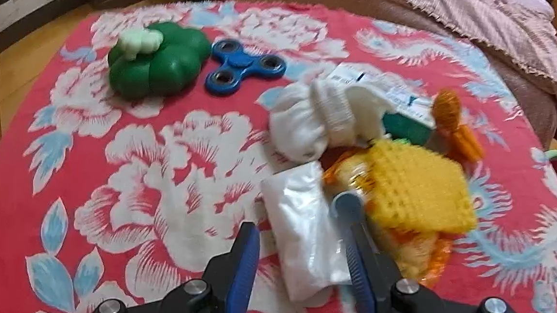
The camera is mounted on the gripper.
> When adding a border on one side to centre the green lobed plastic toy at (169, 70), which side gets the border, left or right?
(A) right (B) left
(B) left
> Which half of the frame is the worse place to drop a tool that must not touch the green lobed plastic toy at (169, 70), right or left?
(A) right (B) left
(B) left
